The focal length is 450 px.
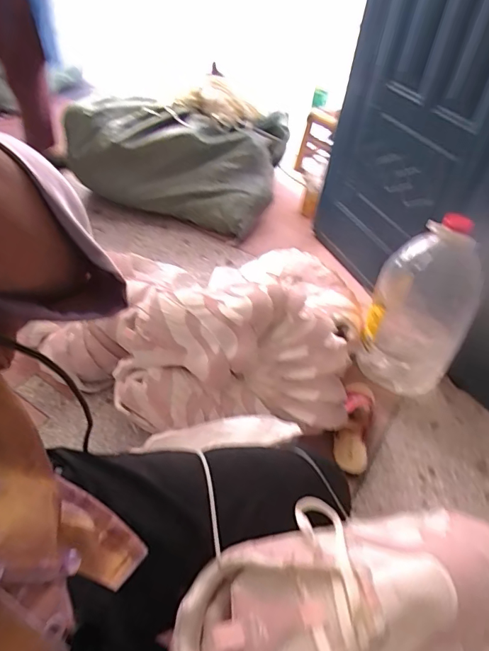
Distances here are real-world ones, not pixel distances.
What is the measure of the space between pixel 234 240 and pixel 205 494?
3.524 ft

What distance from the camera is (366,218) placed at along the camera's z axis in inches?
47.22

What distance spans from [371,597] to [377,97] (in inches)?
43.47

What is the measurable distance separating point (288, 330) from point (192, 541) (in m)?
0.508

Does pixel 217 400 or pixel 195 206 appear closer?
pixel 217 400

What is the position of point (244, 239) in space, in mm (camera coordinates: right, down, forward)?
(-1, -265, 1378)

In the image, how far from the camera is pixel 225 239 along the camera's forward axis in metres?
1.393

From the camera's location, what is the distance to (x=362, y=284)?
1.321 m

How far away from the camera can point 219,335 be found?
0.801 m

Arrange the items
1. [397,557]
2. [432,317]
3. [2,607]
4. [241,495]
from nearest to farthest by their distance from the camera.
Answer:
[2,607] → [397,557] → [241,495] → [432,317]

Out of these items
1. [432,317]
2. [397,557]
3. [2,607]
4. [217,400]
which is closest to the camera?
[2,607]

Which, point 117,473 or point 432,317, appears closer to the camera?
point 117,473

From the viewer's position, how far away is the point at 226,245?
1.398 metres

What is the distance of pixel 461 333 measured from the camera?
3.155 feet

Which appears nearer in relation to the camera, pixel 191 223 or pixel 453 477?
pixel 453 477

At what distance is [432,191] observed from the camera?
40.33 inches

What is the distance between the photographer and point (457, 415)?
1.009 metres

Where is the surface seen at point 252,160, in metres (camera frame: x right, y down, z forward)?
(0.026, -0.523, 1.420)

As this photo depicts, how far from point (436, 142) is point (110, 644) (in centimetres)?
101.3

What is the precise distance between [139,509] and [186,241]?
1096 millimetres

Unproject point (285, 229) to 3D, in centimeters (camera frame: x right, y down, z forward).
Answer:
(14.6, -33.7, 157.1)

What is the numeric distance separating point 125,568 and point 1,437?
0.156m

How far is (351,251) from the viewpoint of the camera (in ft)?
4.302
